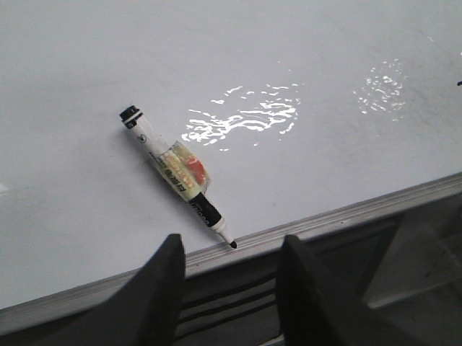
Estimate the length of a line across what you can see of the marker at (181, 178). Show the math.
Real size ≈ 1.7 cm
Edge pixels: (171, 186), (189, 172)
Apparent size = √((189 − 171)² + (186 − 172)²) = 23 px
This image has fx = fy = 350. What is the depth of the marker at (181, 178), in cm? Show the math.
Distance = focal length × real size / apparent size = 350 × 1.7 / 23 = 25.9 cm
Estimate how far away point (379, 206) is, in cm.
32.1
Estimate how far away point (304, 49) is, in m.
0.292
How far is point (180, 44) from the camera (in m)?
0.272
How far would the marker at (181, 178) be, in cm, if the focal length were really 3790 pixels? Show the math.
Distance = focal length × real size / apparent size = 3790 × 1.7 / 23 = 280.1 cm
